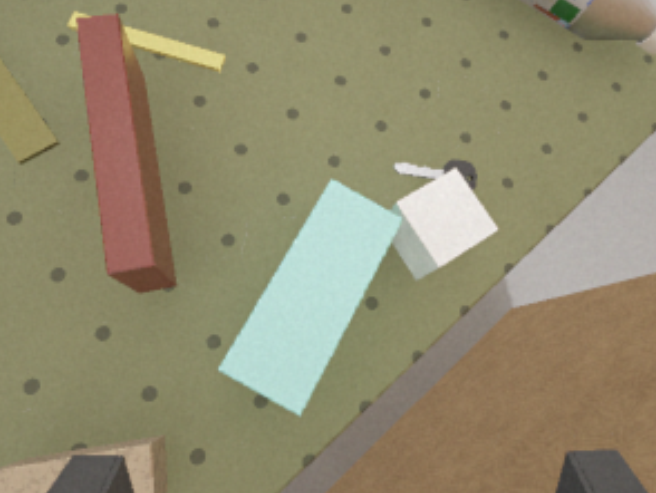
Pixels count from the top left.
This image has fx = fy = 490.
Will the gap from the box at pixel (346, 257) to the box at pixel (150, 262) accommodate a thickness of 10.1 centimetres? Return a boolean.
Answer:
false
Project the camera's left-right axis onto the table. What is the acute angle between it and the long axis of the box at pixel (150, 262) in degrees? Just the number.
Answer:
77
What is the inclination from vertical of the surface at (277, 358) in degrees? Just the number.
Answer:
90
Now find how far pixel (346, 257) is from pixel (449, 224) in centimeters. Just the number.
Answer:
6.2
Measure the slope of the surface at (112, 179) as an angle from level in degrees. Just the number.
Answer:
0
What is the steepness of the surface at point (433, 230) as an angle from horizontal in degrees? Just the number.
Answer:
1
